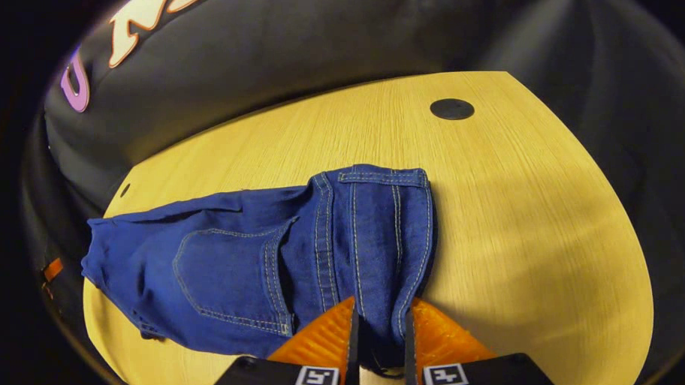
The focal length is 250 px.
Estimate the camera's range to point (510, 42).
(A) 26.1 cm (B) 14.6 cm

(A)

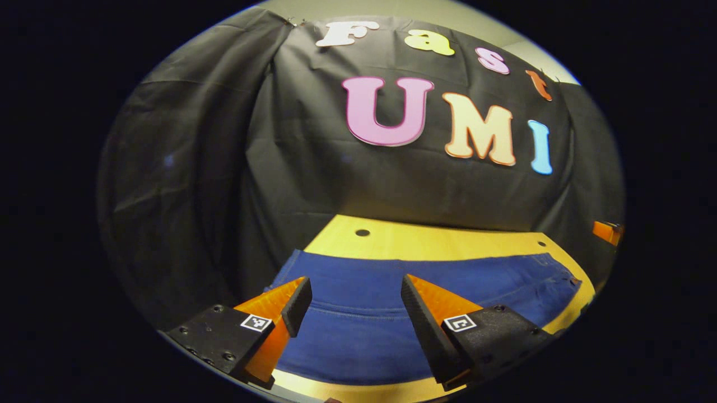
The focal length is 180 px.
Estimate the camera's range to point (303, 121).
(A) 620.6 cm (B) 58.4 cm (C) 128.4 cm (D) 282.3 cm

(B)

